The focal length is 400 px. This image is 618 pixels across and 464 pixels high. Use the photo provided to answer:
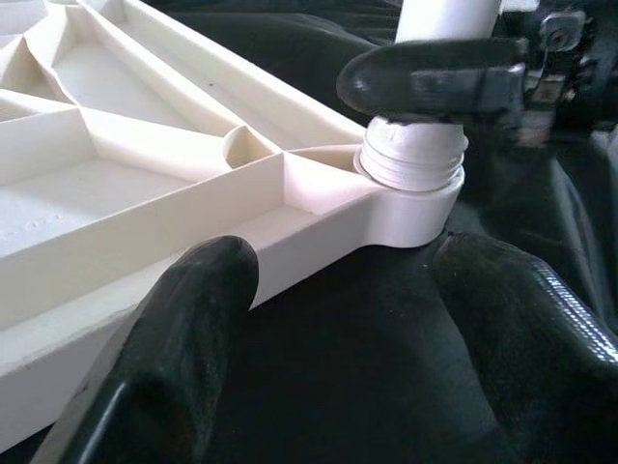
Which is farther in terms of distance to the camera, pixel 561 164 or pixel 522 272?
pixel 561 164

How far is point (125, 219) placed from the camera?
12.5 centimetres

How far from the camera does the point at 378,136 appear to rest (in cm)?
15.5

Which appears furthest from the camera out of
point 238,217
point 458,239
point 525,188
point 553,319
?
point 525,188

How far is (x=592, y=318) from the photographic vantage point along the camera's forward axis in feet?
0.201

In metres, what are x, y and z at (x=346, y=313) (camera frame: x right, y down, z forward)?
(0.014, 0.034, 0.163)

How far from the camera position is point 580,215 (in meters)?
0.210

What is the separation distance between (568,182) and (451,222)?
86 millimetres

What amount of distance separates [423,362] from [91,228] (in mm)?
123

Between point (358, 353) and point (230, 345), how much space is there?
0.082m

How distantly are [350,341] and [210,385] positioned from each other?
94mm

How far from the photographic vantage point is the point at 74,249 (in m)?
0.119

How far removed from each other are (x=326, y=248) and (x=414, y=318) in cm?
4.6

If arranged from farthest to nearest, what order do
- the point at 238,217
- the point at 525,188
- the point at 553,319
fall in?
the point at 525,188
the point at 238,217
the point at 553,319

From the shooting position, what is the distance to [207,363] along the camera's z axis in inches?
2.60

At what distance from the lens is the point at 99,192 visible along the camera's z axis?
0.185m

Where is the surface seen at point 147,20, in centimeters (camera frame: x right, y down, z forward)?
(-13.9, -17.6, 33.0)

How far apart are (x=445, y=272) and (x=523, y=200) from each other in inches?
6.08

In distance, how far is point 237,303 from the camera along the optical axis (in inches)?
3.20

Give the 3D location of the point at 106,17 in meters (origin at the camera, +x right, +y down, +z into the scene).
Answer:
(-0.186, -0.192, 0.355)

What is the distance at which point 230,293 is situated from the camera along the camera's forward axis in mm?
78

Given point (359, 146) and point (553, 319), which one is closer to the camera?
point (553, 319)

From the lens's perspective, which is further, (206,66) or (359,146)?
(206,66)
